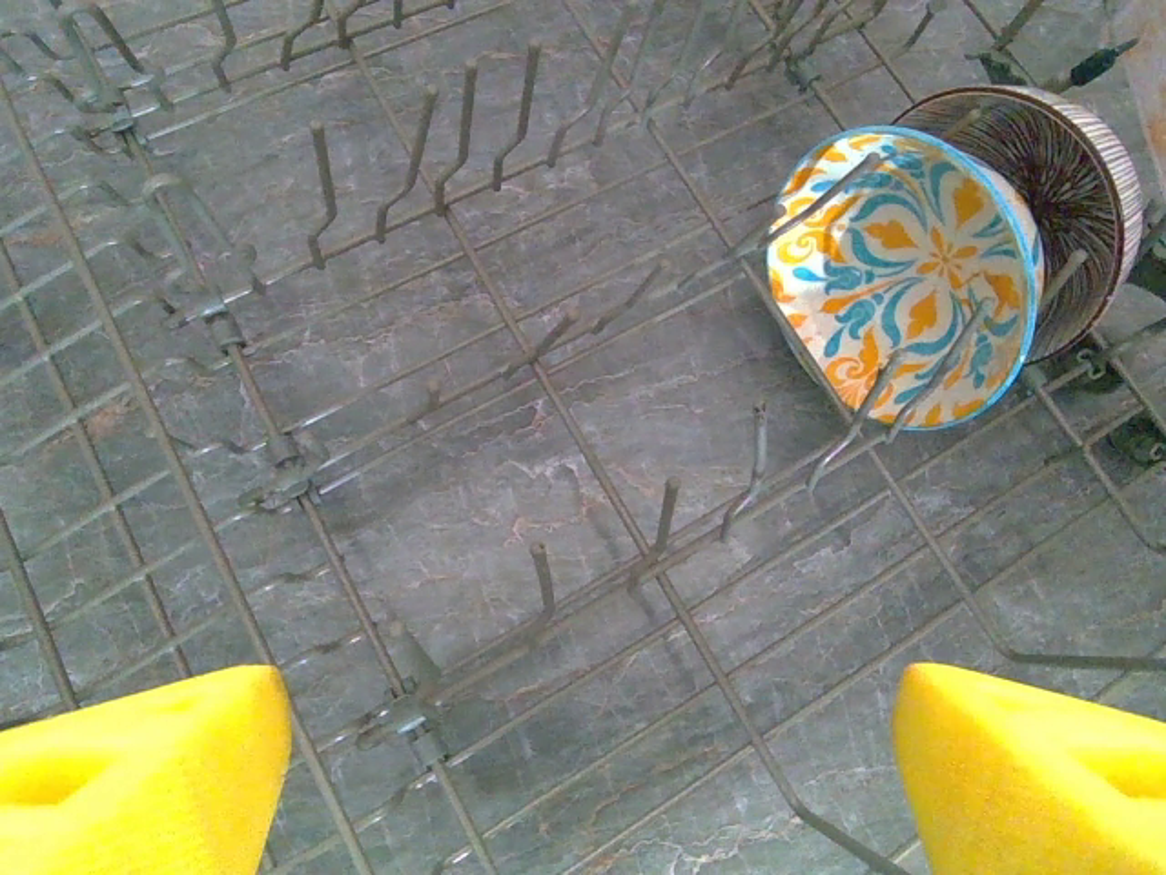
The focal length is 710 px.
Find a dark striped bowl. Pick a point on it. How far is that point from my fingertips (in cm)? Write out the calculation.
Where the fingertips would meet: at (593, 699), depth ≈ 9.3 cm
Dark striped bowl: at (1046, 144), depth ≈ 25.1 cm
Forward = object depth - fingertip depth = 25.1 - 9.3 = 15.8 cm
Right of the fingertips ≈ 16.2 cm
Down from the fingertips ≈ -13.7 cm
Straight-line distance = √(forward² + right² + down²) = √(15.8² + 16.2² + (-13.7)²) = 26.5 cm
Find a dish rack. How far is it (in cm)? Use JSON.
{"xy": [347, 265], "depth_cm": 35.0}
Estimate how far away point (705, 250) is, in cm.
37.0
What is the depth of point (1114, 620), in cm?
33.3
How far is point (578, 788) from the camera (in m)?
0.293
